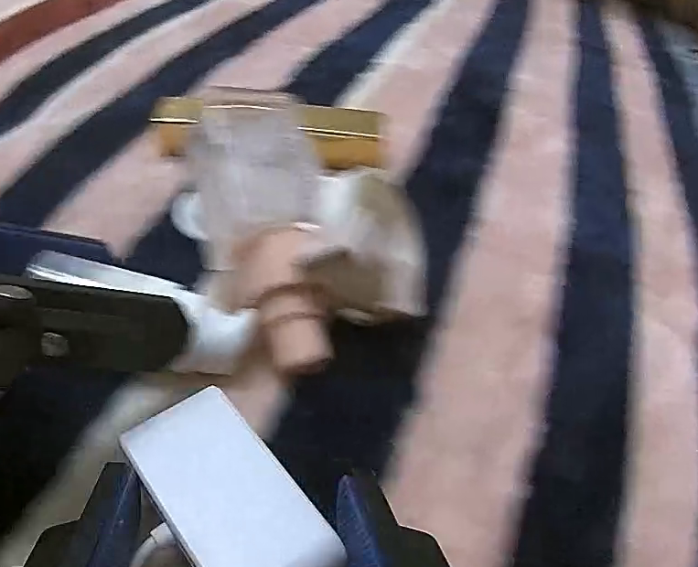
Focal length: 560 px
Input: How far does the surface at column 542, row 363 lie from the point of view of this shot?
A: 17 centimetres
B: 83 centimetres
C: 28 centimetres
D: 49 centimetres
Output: A
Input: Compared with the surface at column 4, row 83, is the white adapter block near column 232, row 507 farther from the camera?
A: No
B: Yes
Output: A
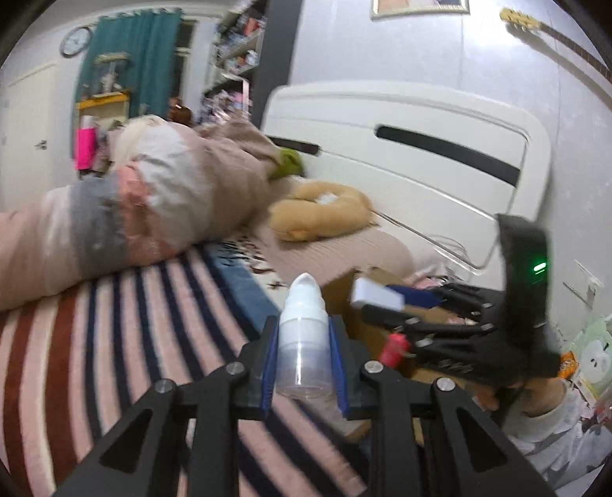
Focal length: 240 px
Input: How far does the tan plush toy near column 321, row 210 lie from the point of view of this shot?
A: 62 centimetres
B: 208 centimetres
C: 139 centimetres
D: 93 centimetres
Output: A
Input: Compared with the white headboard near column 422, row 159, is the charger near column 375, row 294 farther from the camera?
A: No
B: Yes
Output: A
